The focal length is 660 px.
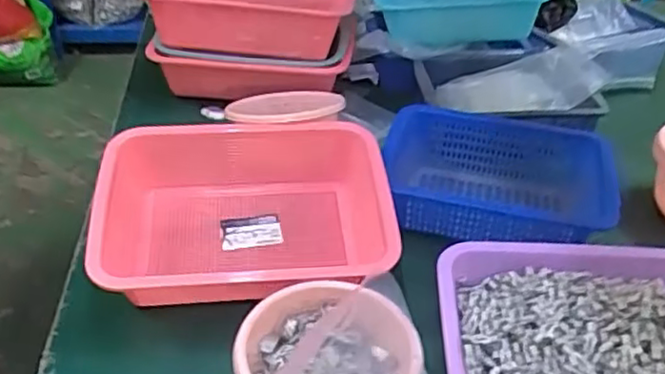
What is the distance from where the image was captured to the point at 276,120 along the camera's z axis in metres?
0.77

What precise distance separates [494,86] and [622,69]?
226mm

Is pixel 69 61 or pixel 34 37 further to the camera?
pixel 69 61

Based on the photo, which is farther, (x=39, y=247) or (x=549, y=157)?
(x=39, y=247)

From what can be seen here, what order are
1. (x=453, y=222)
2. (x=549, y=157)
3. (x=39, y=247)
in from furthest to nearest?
1. (x=39, y=247)
2. (x=549, y=157)
3. (x=453, y=222)

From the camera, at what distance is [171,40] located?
0.97 meters

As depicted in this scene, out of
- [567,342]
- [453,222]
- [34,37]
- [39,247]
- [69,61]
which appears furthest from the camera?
[69,61]

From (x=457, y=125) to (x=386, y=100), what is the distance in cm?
20.2

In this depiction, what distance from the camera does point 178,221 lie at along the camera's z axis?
0.75 meters

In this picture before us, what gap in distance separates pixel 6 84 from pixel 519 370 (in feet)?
7.39

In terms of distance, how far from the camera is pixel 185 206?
2.510 feet

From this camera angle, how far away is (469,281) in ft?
2.14

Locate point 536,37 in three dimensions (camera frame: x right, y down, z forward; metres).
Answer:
(0.321, -0.234, 1.034)

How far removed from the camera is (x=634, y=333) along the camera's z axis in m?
0.57

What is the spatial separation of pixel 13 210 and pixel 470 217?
1.52 meters

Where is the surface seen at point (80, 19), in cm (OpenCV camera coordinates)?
(-90.9, -60.3, 237.9)

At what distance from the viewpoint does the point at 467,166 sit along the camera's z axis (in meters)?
0.86

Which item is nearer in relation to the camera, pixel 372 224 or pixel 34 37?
pixel 372 224

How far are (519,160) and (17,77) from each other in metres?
1.99

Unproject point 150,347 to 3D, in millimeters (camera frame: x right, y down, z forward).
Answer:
(-177, 156, 641)

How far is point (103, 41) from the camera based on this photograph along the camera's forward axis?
7.990ft

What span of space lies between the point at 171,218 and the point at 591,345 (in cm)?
46.0

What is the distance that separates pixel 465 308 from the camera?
620mm
